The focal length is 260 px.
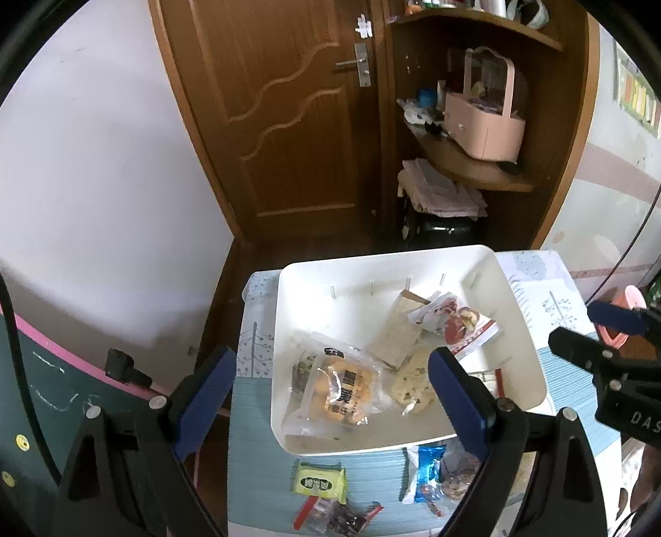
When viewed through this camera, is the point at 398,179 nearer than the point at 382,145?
No

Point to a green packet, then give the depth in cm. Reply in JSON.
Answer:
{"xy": [320, 482], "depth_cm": 22.6}

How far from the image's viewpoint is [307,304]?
0.402m

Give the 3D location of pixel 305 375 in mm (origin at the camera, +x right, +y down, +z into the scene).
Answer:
(-32, 135, 306)

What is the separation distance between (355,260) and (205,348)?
975 mm

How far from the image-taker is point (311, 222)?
1394mm

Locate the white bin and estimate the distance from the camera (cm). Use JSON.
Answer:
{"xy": [523, 333], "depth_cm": 25.1}

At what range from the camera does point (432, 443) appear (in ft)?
0.821

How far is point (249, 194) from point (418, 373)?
47.67 inches

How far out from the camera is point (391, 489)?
22.1cm

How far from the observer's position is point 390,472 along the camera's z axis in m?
0.237

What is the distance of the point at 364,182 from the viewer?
120.7cm

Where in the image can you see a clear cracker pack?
(337, 394)

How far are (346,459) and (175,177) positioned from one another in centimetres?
110.9

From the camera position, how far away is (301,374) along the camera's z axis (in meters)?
0.309

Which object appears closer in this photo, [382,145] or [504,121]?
[504,121]

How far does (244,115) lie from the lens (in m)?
0.926

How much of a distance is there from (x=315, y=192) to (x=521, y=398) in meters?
1.201

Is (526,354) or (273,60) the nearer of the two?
(526,354)

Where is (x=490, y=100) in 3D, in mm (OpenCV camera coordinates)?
(483, -517, 543)
